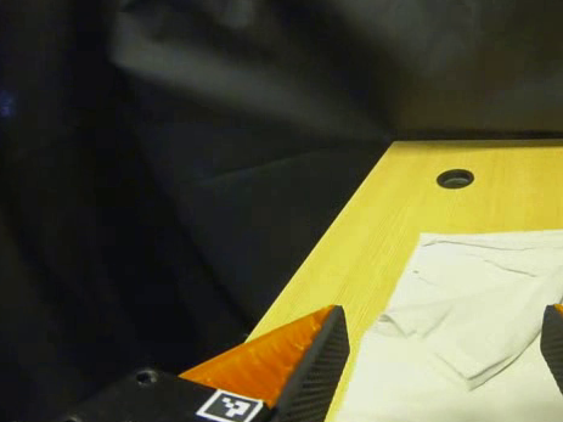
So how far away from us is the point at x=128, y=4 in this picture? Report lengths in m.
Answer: 0.55
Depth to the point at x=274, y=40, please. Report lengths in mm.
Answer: 552
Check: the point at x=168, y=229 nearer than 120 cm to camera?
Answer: yes
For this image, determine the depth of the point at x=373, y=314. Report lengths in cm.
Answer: 34
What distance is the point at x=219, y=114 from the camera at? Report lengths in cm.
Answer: 66
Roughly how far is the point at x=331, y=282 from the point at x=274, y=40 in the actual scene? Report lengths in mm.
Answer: 410
